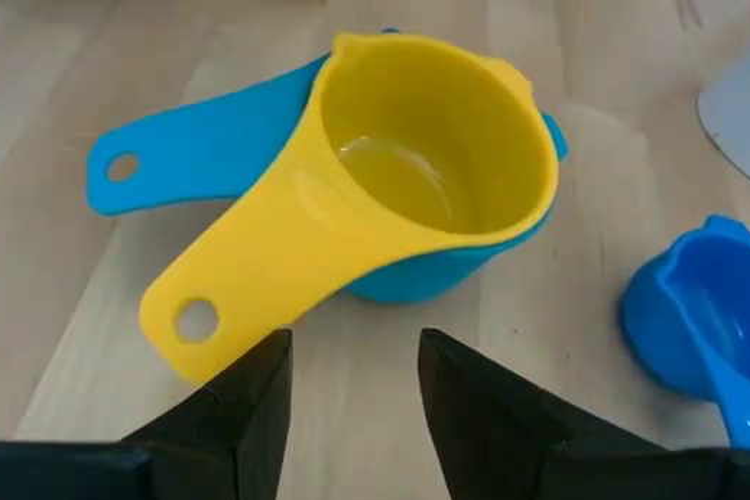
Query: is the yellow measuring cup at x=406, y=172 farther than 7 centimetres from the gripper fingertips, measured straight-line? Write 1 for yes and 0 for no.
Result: 1
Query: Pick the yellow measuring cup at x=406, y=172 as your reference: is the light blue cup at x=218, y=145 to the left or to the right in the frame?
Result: left
